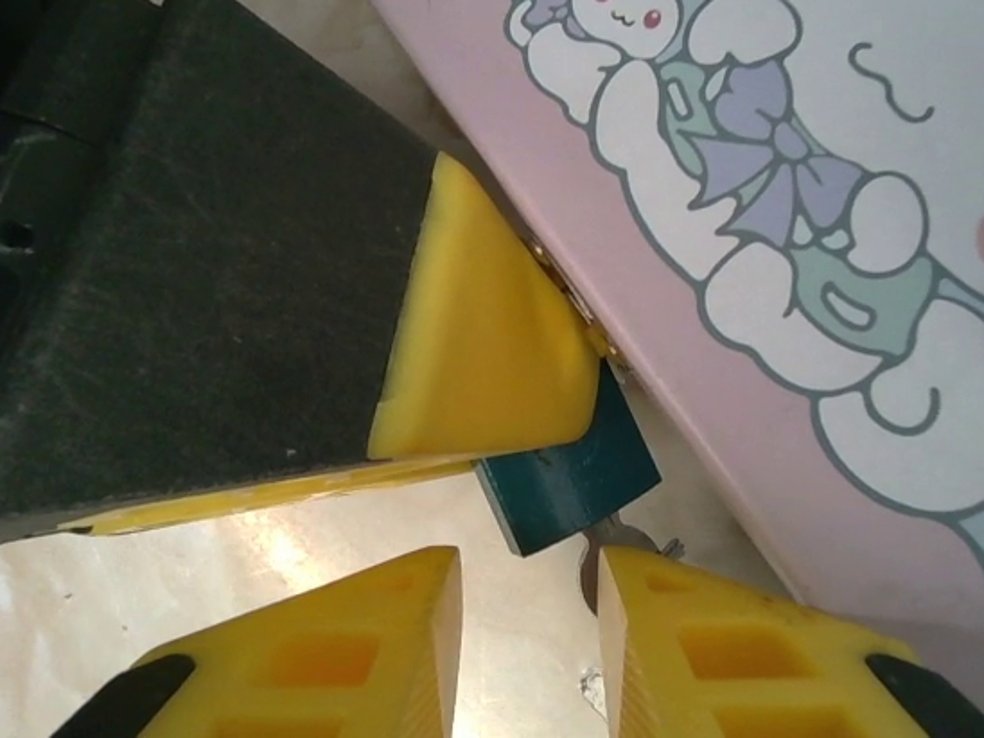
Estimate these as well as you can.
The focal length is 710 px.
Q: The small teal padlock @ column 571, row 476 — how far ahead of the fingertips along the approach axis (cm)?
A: 1.3 cm
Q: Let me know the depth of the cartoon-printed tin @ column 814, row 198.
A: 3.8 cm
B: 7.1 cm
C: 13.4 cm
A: B: 7.1 cm
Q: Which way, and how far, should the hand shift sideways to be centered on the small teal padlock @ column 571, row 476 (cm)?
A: 0.6 cm to the right
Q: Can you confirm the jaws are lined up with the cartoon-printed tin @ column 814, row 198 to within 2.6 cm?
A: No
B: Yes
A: A: No
